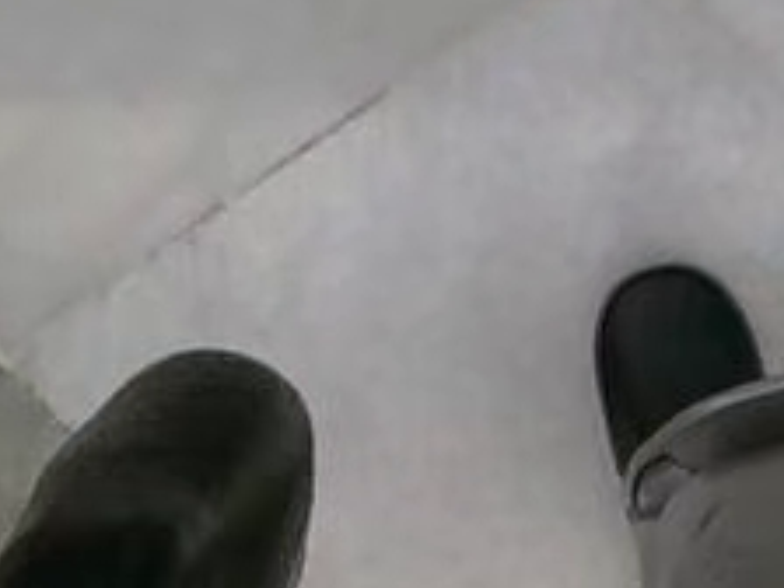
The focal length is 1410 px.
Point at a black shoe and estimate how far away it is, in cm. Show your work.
Location: (680, 348)
Endpoints: (600, 390), (734, 301)
Size in the image = sqrt((734 - 600)^2 + (390 - 301)^2) = 161 px
Physical size: about 6.6 cm
Distance from the camera = focal length * physical size / size in the image = 1410 * 6.6 / 161 = 57.8 cm
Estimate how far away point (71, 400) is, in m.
0.614
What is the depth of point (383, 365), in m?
0.602
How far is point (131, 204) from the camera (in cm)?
59.8
